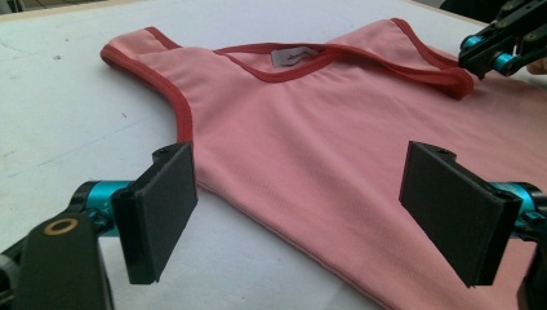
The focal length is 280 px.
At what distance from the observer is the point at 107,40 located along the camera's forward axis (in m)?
0.258

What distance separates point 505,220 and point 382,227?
85mm

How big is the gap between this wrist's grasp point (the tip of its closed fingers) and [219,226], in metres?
0.050

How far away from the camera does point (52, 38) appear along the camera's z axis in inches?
9.81

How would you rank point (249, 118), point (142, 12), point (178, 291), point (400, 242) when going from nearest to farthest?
point (178, 291) → point (400, 242) → point (249, 118) → point (142, 12)

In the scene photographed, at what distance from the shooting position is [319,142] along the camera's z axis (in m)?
0.190

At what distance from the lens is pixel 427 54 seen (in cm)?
28.7

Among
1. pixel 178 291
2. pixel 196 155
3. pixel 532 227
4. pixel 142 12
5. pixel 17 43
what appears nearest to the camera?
pixel 532 227

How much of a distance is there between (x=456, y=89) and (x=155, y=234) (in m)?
0.278

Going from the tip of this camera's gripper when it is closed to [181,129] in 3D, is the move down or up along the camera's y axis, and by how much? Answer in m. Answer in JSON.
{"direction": "up", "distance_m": 0.023}

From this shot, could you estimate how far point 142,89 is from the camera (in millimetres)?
208

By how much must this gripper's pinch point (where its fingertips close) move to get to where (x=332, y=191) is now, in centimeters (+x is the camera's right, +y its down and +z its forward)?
(2.4, 1.3, 4.6)

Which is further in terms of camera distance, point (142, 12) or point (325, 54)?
point (142, 12)

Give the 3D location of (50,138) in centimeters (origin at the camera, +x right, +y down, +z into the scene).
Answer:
(-13.0, -1.0, 16.2)

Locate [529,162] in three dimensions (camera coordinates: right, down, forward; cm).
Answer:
(18.6, 0.5, 20.2)

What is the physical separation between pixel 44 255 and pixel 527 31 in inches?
13.83

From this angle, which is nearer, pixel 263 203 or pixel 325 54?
pixel 263 203

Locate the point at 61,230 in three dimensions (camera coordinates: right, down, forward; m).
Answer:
(-0.047, 0.017, 0.061)

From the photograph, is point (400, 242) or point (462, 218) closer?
point (462, 218)

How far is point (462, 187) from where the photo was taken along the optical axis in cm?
7.5

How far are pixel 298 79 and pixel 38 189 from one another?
0.198 m

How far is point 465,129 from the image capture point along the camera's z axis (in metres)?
0.223

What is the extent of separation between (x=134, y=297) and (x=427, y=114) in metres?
0.237

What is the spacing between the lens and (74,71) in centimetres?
21.5

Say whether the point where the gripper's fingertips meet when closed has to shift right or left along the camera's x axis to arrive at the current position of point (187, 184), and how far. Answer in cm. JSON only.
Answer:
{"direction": "left", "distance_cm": 3.9}

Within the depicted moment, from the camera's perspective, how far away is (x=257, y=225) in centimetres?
13.8

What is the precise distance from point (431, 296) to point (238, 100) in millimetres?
169
